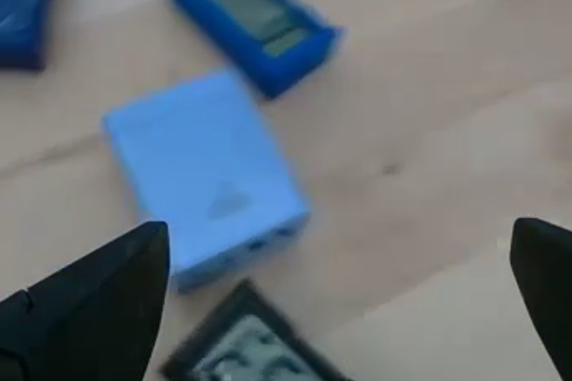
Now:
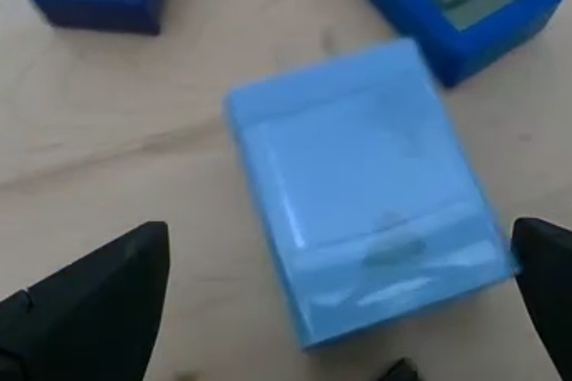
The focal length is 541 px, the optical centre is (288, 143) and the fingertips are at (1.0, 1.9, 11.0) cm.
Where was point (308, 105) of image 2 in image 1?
[164, 115]
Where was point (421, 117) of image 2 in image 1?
[245, 118]
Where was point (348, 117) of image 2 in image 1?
[196, 124]
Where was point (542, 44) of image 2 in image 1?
[333, 66]
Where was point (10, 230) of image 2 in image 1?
out of view
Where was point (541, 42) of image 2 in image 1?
[332, 65]
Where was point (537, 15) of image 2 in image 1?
[324, 47]
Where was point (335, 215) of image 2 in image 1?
[189, 187]
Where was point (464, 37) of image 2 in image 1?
[277, 63]
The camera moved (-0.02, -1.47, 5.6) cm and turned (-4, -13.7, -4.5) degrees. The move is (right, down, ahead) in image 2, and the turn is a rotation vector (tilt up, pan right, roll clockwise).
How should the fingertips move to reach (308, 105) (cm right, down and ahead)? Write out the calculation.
Same point in image 1: (164, 115)
Lens distortion: small
Without the rotation = (164, 115) rotated by (4, 13.7, 4.5) degrees = (299, 74)
Shift in y = 74 − 105 = -31 px
Pixels from centre = 74 − 143 = -69 px
Depth = (focal length × move down − pixels from centre × move ahead) ÷ shift = (541 × (-1.47) − (-69) × 5.6) ÷ (-31) = (-795.27 − (-386.4)) ÷ (-31) = -408.87 ÷ (-31) = 13.2 cm
Right of the camera = (x − centre x) × depth ÷ focal length = (308 − 288) × 13.2 ÷ 541 = 0.5 cm
Down from the camera = (y − centre y) × depth ÷ focal length = (105 − 143) × 13.2 ÷ 541 = -0.9 cm
Offset = (right, down, depth) − fingertips = (0.5, -0.9, 13.2) − (1.0, 1.9, 11.0) = (-0.5, -2.8, 2.2) cm
Is that point where the fingertips would close? no
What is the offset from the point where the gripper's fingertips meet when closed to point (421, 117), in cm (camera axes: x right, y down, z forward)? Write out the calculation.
Same point in image 1: (245, 118)
Lens distortion: small
Without the rotation = (245, 118) rotated by (4, 13.7, 4.5) degrees = (379, 81)
Shift in x = 379 − 421 = -42 px
Pixels from centre = 379 − 288 = 91 px
Depth = (focal length × move right − pixels from centre × move ahead) ÷ shift = (541 × (-0.02) − 91 × 5.6) ÷ (-42) = (-10.82 − 509.6) ÷ (-42) = -520.42 ÷ (-42) = 12.4 cm
Right of the camera = (x − centre x) × depth ÷ focal length = (421 − 288) × 12.4 ÷ 541 = 3.0 cm
Down from the camera = (y − centre y) × depth ÷ focal length = (117 − 143) × 12.4 ÷ 541 = -0.6 cm
Offset = (right, down, depth) − fingertips = (3.0, -0.6, 12.4) − (1.0, 1.9, 11.0) = (2.0, -2.5, 1.4) cm
Is that point where the fingertips would close? no
